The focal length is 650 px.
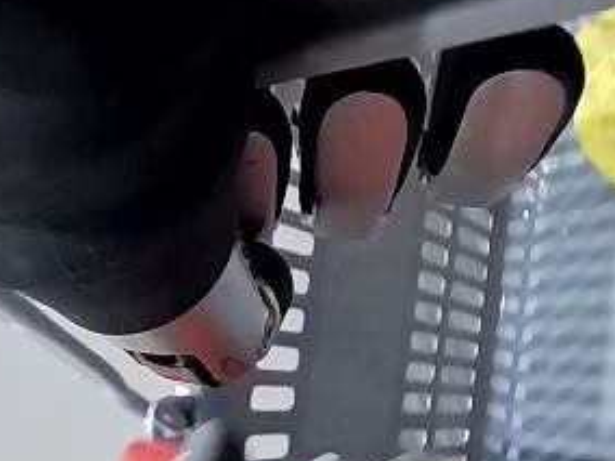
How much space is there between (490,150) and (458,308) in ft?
0.760

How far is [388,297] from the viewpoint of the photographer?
0.939 feet

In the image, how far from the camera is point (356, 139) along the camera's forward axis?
97 mm

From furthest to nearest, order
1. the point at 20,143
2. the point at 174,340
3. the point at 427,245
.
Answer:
the point at 427,245 > the point at 174,340 > the point at 20,143

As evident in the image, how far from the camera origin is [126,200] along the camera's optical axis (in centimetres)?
6.0

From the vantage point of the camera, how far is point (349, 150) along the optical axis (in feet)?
0.326

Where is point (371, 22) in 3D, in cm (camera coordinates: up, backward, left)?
(2.2, -7.4, -0.6)

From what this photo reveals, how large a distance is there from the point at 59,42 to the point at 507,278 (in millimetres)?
328

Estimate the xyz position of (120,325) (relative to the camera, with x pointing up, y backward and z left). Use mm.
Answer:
(-12, -78, 23)

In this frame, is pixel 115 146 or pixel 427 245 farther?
pixel 427 245

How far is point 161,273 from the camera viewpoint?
0.233 ft

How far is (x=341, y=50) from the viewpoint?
0.253 ft

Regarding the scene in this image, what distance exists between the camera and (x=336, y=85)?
91 millimetres

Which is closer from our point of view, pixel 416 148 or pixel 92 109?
pixel 92 109

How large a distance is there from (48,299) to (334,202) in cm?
5.2

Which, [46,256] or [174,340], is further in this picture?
[174,340]

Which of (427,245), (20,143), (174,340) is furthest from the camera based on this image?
(427,245)

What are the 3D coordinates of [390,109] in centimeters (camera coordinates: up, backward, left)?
(1.6, -9.3, -1.1)

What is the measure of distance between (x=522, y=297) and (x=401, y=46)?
0.945ft

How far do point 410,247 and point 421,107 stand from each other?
0.685ft

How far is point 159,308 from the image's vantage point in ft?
0.253

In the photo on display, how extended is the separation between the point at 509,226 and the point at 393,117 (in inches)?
11.12

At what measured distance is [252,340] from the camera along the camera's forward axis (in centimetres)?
10.3
